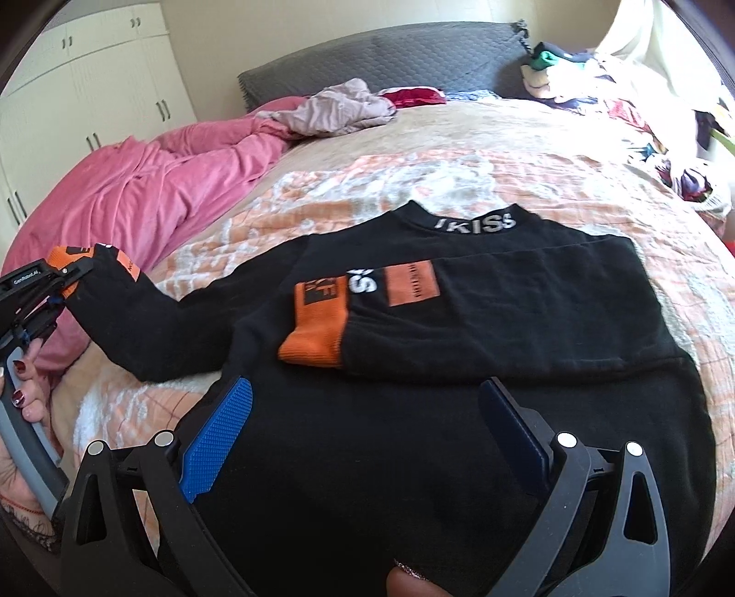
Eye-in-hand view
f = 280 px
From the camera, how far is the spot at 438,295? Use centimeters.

22.6 centimeters

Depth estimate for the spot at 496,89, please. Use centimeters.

132.0 centimeters

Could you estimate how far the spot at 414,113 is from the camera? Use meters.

1.079 meters

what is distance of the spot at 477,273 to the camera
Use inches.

9.1 inches

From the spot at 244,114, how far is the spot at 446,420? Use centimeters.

273.1 centimeters

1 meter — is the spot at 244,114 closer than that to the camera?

no

